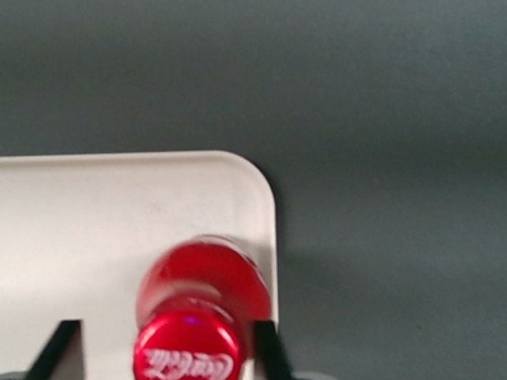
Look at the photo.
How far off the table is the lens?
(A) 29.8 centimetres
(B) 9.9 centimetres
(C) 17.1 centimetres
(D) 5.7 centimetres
A
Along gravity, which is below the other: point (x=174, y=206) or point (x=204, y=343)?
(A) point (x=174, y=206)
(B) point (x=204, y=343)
A
